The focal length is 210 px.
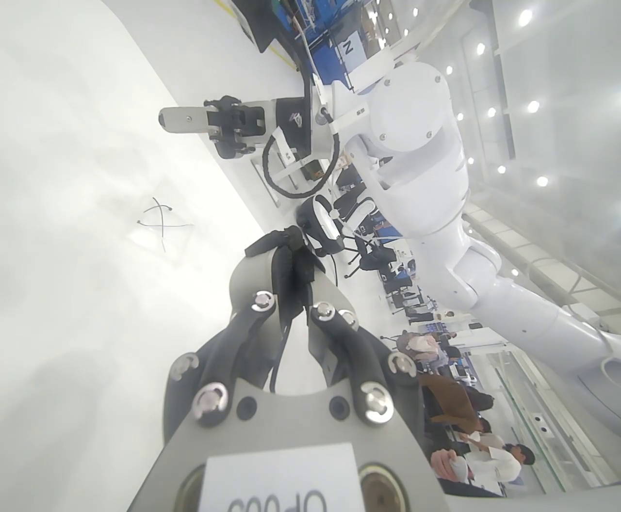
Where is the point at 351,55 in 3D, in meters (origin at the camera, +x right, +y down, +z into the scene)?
(1.130, -4.253, 4.616)

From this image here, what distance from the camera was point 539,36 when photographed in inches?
131.75

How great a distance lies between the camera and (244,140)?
240 millimetres

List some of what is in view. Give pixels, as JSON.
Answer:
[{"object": "crossed zip ties", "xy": [162, 226]}]

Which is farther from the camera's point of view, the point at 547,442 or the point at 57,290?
the point at 547,442

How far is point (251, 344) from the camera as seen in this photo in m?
0.079

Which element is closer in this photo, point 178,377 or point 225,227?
point 178,377

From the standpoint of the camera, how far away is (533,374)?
175.69 inches

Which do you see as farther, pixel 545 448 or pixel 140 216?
pixel 545 448

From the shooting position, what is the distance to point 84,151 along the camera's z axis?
0.287m

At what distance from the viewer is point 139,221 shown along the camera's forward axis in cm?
31.8

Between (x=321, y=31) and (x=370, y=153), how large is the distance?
595.8 cm

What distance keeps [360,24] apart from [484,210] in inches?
200.23

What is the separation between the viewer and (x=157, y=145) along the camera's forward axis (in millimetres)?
390

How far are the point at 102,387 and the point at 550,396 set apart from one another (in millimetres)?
7041

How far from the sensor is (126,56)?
395mm

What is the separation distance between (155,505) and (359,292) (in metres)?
3.543

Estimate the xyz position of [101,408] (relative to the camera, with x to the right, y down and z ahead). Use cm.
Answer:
(-20.3, 15.8, 22.3)
